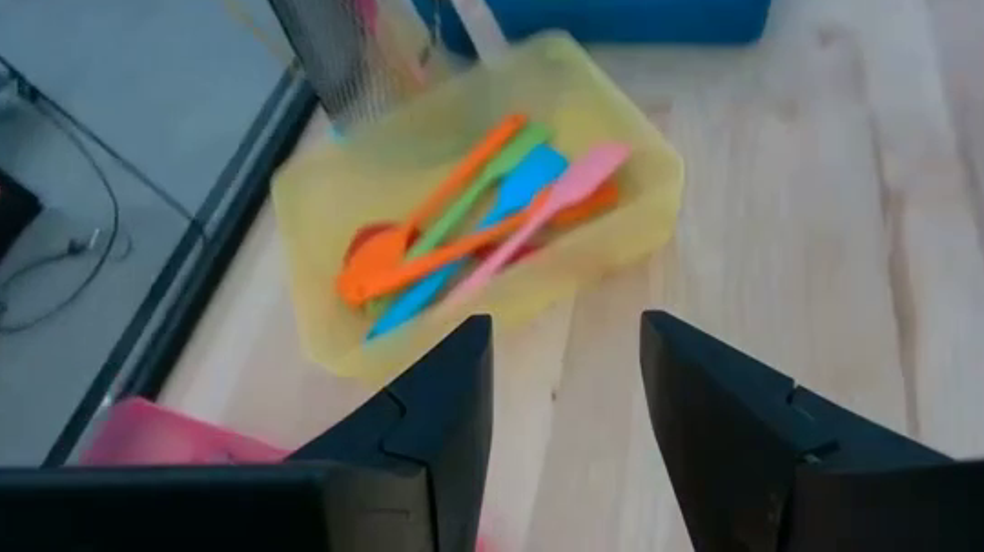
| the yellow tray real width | 25.2 cm. |
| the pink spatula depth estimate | 42.8 cm. |
